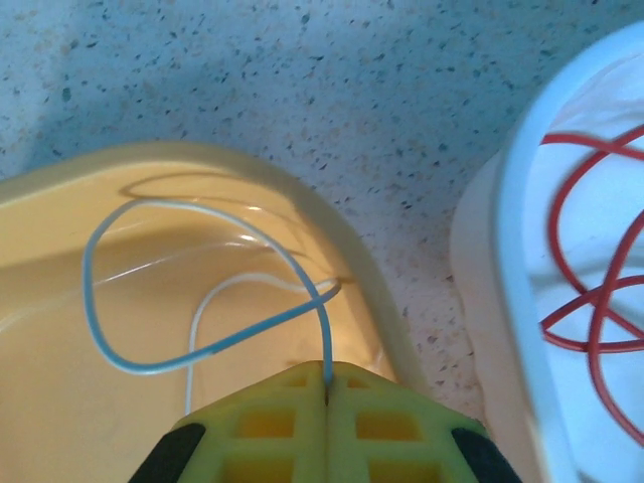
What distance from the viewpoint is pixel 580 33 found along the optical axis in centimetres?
15.2

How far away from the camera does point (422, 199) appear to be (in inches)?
5.78

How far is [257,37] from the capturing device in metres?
0.149

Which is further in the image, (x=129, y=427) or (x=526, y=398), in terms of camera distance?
(x=129, y=427)

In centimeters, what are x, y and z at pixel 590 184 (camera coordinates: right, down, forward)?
(10.0, -2.1, 14.5)

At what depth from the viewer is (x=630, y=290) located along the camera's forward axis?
5.61 inches

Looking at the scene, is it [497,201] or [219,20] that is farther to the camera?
[219,20]

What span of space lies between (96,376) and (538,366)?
0.139m

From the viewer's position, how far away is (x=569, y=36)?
0.499ft

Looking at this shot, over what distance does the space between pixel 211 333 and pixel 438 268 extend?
0.085 metres

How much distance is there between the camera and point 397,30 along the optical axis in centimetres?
15.1

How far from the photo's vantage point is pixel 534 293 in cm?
14.2

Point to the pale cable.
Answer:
(326, 347)

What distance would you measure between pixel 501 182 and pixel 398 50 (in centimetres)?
9.2

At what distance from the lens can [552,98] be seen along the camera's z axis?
8.4 centimetres

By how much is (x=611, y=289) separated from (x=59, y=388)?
0.607 ft

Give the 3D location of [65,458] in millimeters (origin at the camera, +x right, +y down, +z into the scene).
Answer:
(-90, 76, 136)

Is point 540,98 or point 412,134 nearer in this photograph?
point 540,98
